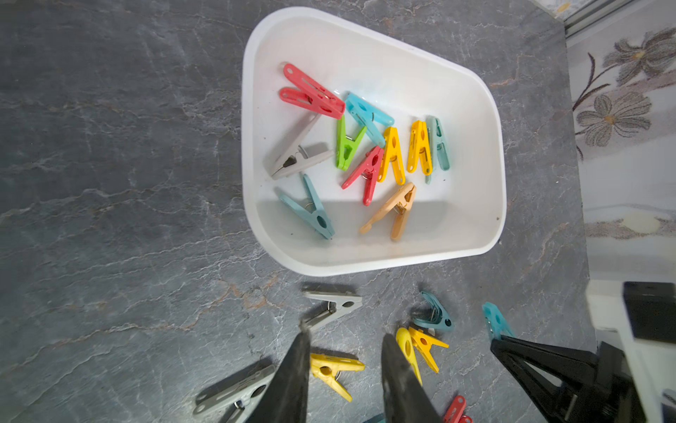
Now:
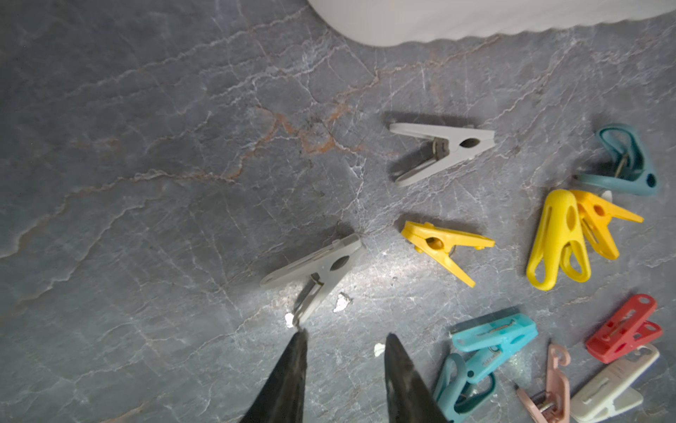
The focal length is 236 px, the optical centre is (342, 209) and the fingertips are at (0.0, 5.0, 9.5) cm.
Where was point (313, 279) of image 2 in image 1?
[236, 405]
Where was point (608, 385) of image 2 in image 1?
out of view
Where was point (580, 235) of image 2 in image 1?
[414, 358]
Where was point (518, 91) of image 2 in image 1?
[377, 269]
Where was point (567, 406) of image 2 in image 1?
out of view
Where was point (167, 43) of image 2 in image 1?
[166, 242]
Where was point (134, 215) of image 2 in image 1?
[97, 360]
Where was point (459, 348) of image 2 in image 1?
out of view
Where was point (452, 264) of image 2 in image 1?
[337, 385]
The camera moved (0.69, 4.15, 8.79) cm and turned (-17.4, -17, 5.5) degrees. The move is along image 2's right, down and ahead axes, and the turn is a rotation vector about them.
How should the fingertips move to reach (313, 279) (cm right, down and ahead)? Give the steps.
In image 1: (236, 405)
Lens distortion: small, but non-square pixels can throw off triangulation
Depth ≈ 12.8 cm
Right of the camera ≈ -1.6 cm
Down from the camera ≈ 3.6 cm
From the fingertips = (right, down, depth) − fingertips = (-1.6, 3.6, 12.8) − (0.0, 5.0, 9.5) = (-1.6, -1.4, 3.3) cm
Between the fingers? no
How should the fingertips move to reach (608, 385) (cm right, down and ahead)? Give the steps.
In image 1: out of view, so can't triangulate
Depth ≈ 17.9 cm
Right of the camera ≈ 20.2 cm
Down from the camera ≈ 12.6 cm
From the fingertips = (right, down, depth) − fingertips = (20.2, 12.6, 17.9) − (0.0, 5.0, 9.5) = (20.2, 7.6, 8.4) cm
Between the fingers? no
